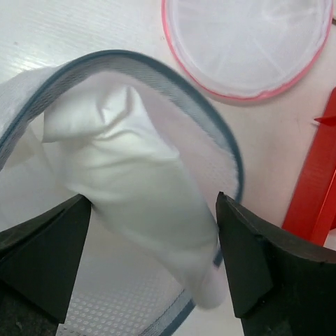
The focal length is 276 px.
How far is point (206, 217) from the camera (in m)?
0.14
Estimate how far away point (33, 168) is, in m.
0.28
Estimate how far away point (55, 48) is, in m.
0.27
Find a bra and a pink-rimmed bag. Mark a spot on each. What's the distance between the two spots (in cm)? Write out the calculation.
Bra: pixel (136, 164), depth ≈ 13.5 cm
Pink-rimmed bag: pixel (247, 42), depth ≈ 27.1 cm
Difference across the image ≈ 15.6 cm
Depth difference = 27.1 - 13.5 = 13.6 cm
Straight-line distance = √(difference across the image² + depth difference²) = √(15.6² + 13.6²) = 20.7 cm
